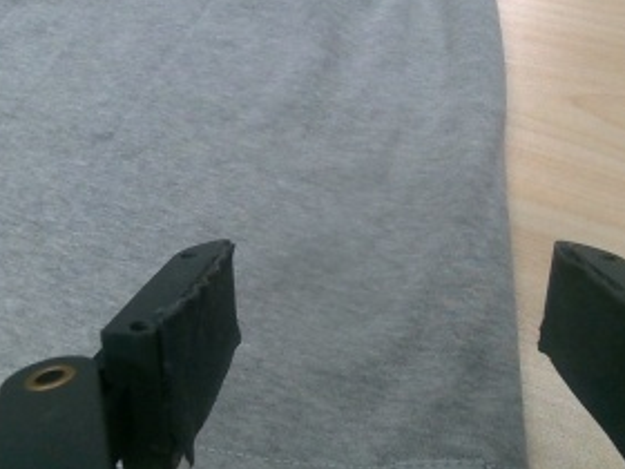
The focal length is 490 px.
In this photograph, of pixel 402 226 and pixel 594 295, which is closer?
pixel 594 295

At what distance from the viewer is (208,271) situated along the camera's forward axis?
0.278ft

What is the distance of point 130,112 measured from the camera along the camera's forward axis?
0.194 metres

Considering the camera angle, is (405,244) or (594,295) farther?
(405,244)

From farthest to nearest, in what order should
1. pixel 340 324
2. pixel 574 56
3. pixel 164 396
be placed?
pixel 574 56 → pixel 340 324 → pixel 164 396

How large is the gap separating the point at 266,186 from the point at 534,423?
0.110 metres

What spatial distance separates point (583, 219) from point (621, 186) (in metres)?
0.021

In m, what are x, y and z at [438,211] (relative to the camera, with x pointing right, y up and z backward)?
(0.042, 0.008, -0.159)

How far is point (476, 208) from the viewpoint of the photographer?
0.158 meters

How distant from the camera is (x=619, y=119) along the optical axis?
0.574 feet

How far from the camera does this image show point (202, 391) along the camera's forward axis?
0.078 metres

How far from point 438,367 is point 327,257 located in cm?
4.7

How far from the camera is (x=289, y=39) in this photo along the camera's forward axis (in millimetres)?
211

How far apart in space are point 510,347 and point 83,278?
0.429ft

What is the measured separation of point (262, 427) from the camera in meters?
0.129

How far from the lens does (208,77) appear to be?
201 millimetres

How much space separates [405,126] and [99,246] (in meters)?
0.114

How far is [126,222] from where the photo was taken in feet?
0.548

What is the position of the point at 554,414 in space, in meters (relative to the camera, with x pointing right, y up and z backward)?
(0.064, -0.048, -0.124)

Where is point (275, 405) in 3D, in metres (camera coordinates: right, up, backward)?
(-0.010, -0.046, -0.131)

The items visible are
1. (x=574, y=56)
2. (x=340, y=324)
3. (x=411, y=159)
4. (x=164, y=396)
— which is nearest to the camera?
(x=164, y=396)

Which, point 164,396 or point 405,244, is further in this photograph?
point 405,244

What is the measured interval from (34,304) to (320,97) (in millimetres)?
122
